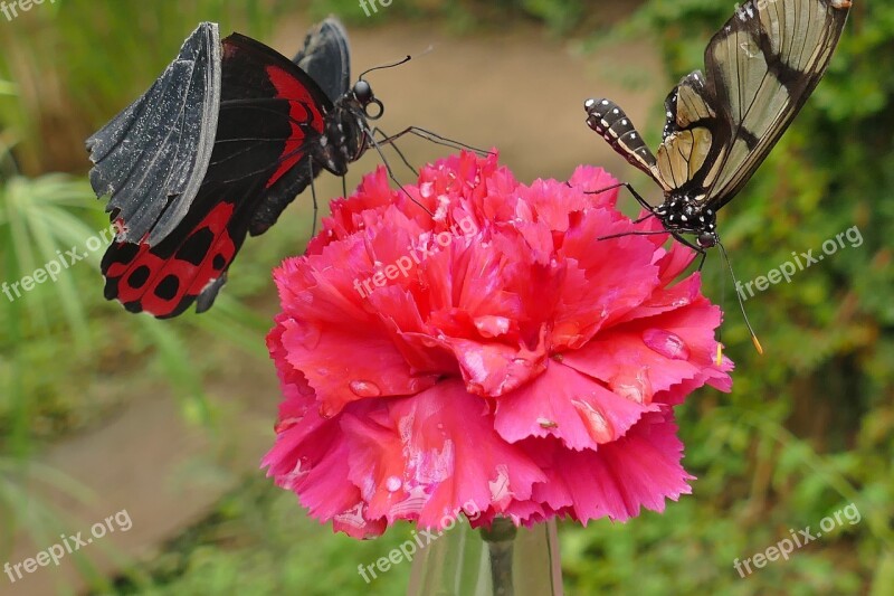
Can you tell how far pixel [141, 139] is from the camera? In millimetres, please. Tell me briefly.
From the viewpoint of this photo, pixel [141, 139] is 238 mm away.
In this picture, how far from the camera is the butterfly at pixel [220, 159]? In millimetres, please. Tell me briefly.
The range from the camera to the butterfly at pixel [220, 159] is 282 mm.
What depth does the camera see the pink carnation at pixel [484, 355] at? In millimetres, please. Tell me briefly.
The camera is separated from the pink carnation at pixel [484, 355] by 211 mm.
